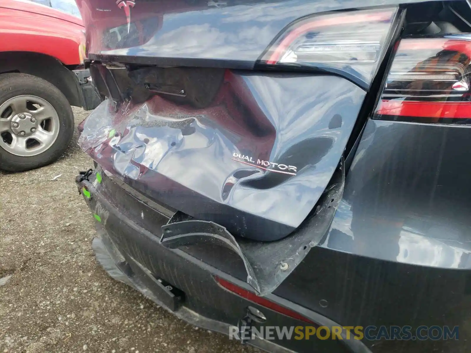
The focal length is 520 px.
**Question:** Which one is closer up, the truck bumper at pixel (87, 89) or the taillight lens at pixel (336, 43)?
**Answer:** It's the taillight lens.

